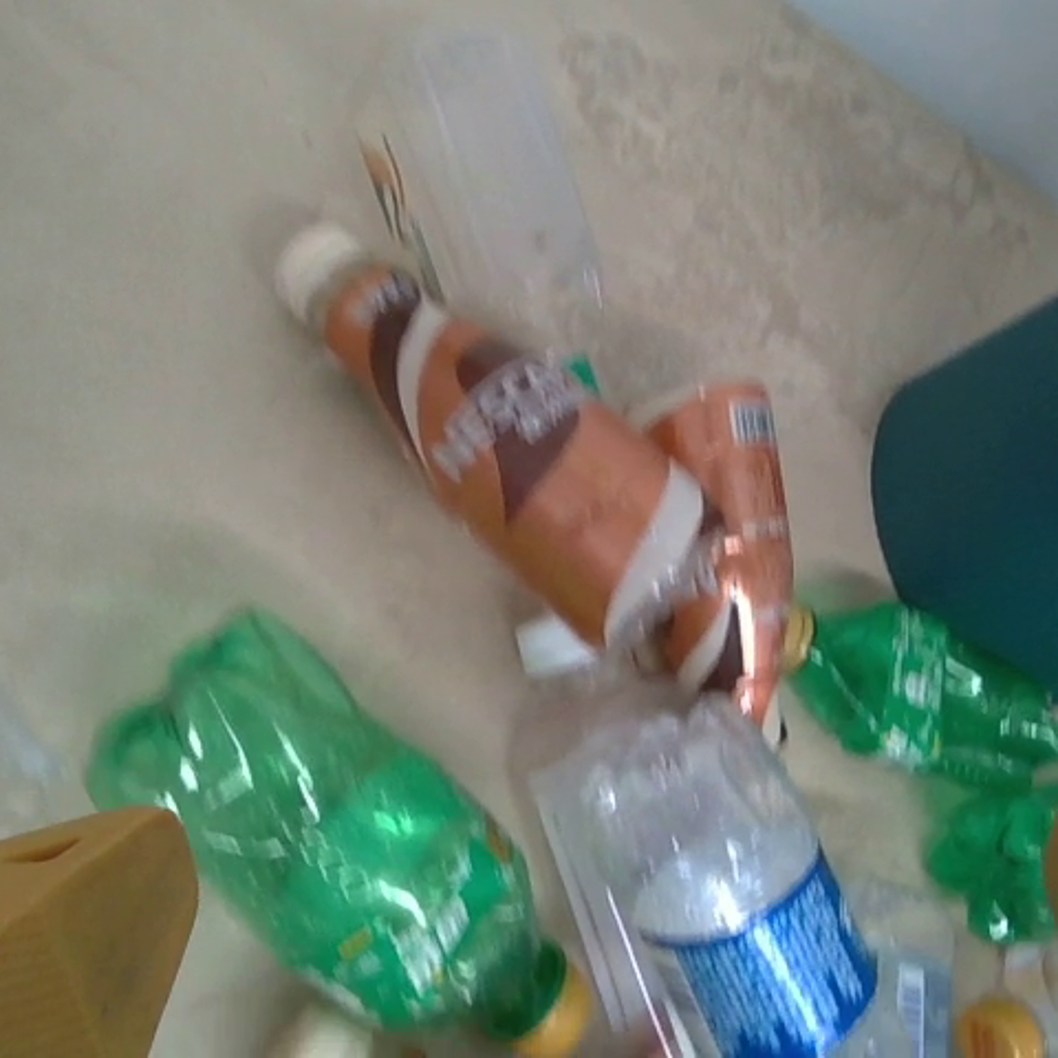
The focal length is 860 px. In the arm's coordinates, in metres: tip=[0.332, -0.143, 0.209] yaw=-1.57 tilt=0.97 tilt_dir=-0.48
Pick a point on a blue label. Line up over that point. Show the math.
Blue label: pixel (776, 990)
Going straight down, the gripper lands at: (278, 839)
Gap right in the image ≈ 0.118 m
Gap up in the image ≈ -0.035 m
Image right, in the arm's axes = (cos(yaw), sin(yaw)) = (cos(-1.57), sin(-1.57)) = (0.001, -1.000)
Image up, in the arm's axes = (-sin(yaw), cos(yaw)) = (1.000, 0.001)
Move = gap right × image right + gap up × image up = 0.118 × (0.001, -1.000) + (-0.035) × (1.000, 0.001) = (-0.035, -0.118) m
New position = tip + move = (0.332, -0.143) + (-0.035, -0.118) = (0.297, -0.261) m
Distance to move = √((-0.035)² + (-0.118)²) = 0.123 m
Lined up before moving (within 0.02 m)? 0.123 ≥ 0.02, so no
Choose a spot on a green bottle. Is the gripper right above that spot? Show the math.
Green bottle: pixel (344, 847)
Going straight down, the gripper lands at: (278, 839)
Gap right in the image ≈ 0.015 m
Gap up in the image ≈ -0.002 m
Image right, in the arm's axes = (cos(yaw), sin(yaw)) = (cos(-1.57), sin(-1.57)) = (0.001, -1.000)
Image up, in the arm's axes = (-sin(yaw), cos(yaw)) = (1.000, 0.001)
Move = gap right × image right + gap up × image up = 0.015 × (0.001, -1.000) + (-0.002) × (1.000, 0.001) = (-0.002, -0.015) m
New position = tip + move = (0.332, -0.143) + (-0.002, -0.015) = (0.330, -0.158) m
Distance to move = √((-0.002)² + (-0.015)²) = 0.015 m
Lined up (within 0.02 m)? 0.015 < 0.02, so yes
